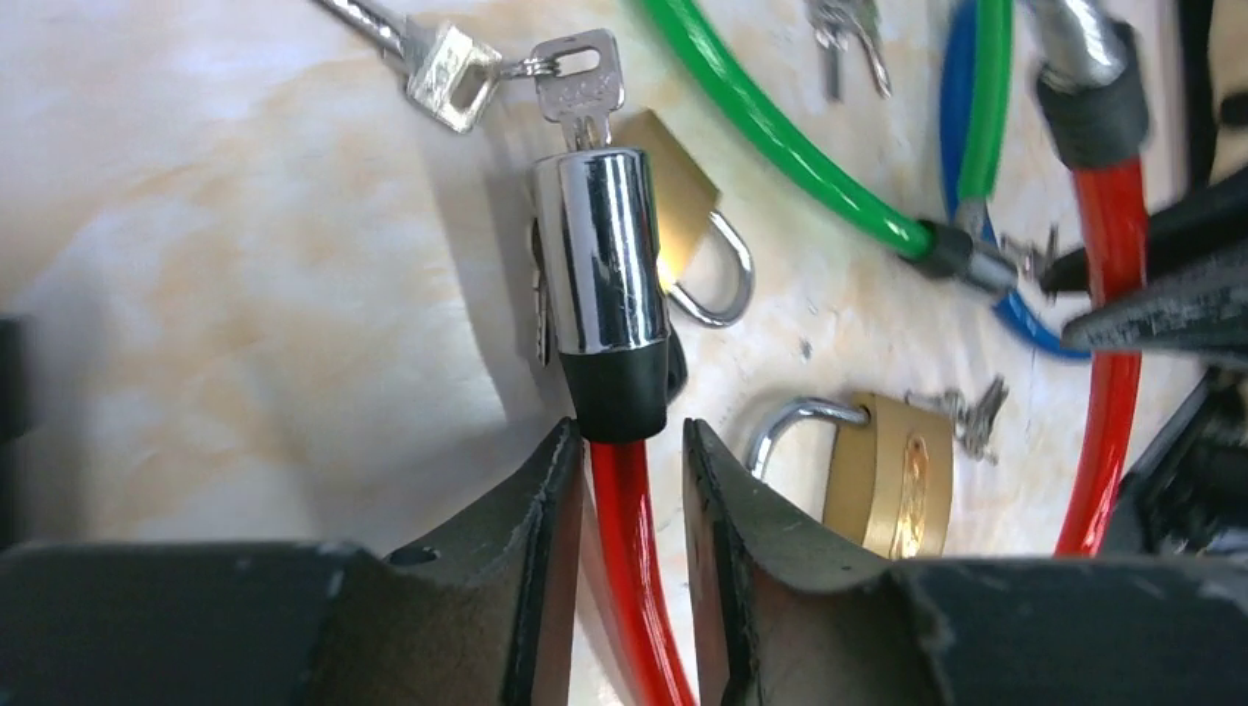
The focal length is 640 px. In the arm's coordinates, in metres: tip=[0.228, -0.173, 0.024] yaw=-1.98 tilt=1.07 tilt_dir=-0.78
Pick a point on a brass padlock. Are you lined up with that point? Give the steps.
Brass padlock: pixel (686, 194)
Where the gripper would land if it went straight down: (634, 435)
Error right in the image: about 0.016 m
Error up in the image: about 0.060 m
Image right, in the arm's axes = (cos(yaw), sin(yaw)) = (cos(-1.98), sin(-1.98)) = (-0.398, -0.917)
Image up, in the arm's axes = (-sin(yaw), cos(yaw)) = (0.917, -0.398)
Move = error right * image right + error up * image up = 0.016 * (-0.398, -0.917) + 0.060 * (0.917, -0.398) = (0.049, -0.039) m
New position = tip + move = (0.228, -0.173) + (0.049, -0.039) = (0.277, -0.212) m
Length of the move = sqrt(0.049^2 + (-0.039)^2) = 0.063 m
Lined up (within 0.02 m)? 0.063 >= 0.02, so no
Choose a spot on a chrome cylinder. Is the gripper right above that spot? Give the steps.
Chrome cylinder: pixel (590, 184)
Where the gripper would land if it went straight down: (634, 435)
Error right in the image: about -0.024 m
Error up in the image: about 0.050 m
Image right, in the arm's axes = (cos(yaw), sin(yaw)) = (cos(-1.98), sin(-1.98)) = (-0.398, -0.917)
Image up, in the arm's axes = (-sin(yaw), cos(yaw)) = (0.917, -0.398)
Move = error right * image right + error up * image up = -0.024 * (-0.398, -0.917) + 0.050 * (0.917, -0.398) = (0.055, 0.002) m
New position = tip + move = (0.228, -0.173) + (0.055, 0.002) = (0.283, -0.171) m
Length of the move = sqrt(0.055^2 + 0.002^2) = 0.055 m
Lined up (within 0.02 m)? 0.055 >= 0.02, so no
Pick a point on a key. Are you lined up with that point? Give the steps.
Key: pixel (579, 94)
Where the gripper would land if it went straight down: (634, 435)
Error right in the image: about -0.022 m
Error up in the image: about 0.071 m
Image right, in the arm's axes = (cos(yaw), sin(yaw)) = (cos(-1.98), sin(-1.98)) = (-0.398, -0.917)
Image up, in the arm's axes = (-sin(yaw), cos(yaw)) = (0.917, -0.398)
Move = error right * image right + error up * image up = -0.022 * (-0.398, -0.917) + 0.071 * (0.917, -0.398) = (0.074, -0.008) m
New position = tip + move = (0.228, -0.173) + (0.074, -0.008) = (0.302, -0.181) m
Length of the move = sqrt(0.074^2 + (-0.008)^2) = 0.074 m
Lined up (within 0.02 m)? 0.074 >= 0.02, so no
